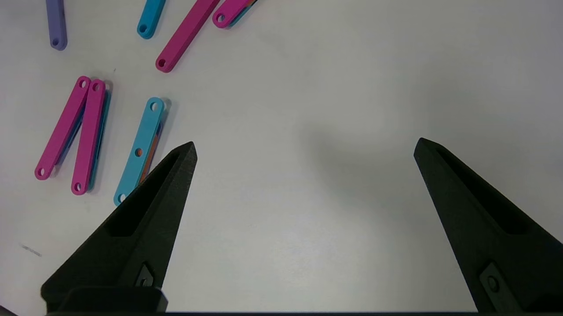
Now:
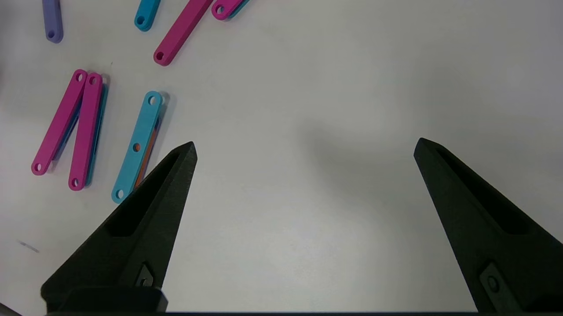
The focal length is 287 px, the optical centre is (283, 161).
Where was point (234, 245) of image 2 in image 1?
[234, 248]
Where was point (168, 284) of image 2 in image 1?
[168, 285]
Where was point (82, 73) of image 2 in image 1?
[85, 79]
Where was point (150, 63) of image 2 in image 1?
[152, 70]
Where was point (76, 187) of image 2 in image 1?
[79, 191]
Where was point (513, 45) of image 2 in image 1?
[505, 53]
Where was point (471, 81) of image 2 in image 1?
[464, 87]
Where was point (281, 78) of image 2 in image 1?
[280, 85]
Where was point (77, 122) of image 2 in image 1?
[80, 127]
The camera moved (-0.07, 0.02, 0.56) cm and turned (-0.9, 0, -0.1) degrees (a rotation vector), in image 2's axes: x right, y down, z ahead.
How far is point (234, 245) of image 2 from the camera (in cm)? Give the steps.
Match in image 1: (234, 248)
Lens distortion: small
With the camera's turn undone = (234, 248) rotated by (0.9, 0, 0.1) degrees = (234, 243)
Disparity in y = 243 - 245 = -2 px, too small to triangulate
Estimated depth ≈ 26.3 cm
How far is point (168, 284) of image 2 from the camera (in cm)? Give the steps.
Match in image 1: (168, 285)
Lens distortion: small
With the camera's turn undone = (168, 285) rotated by (0.9, 0, 0.1) degrees = (169, 279)
Disparity in y = 279 - 284 = -5 px, too small to triangulate
Estimated depth ≈ 27.7 cm
